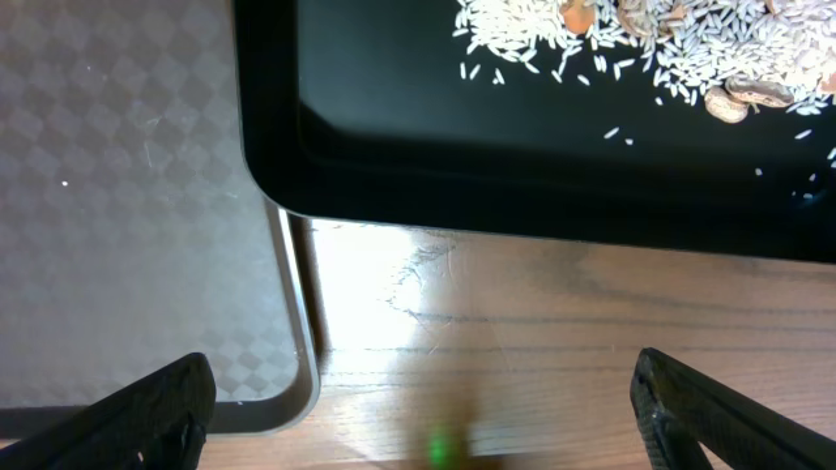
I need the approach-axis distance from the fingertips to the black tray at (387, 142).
roughly 11.9 centimetres
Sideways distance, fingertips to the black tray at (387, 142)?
left 1.3 centimetres
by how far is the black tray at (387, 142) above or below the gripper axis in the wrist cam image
up 2.9 centimetres
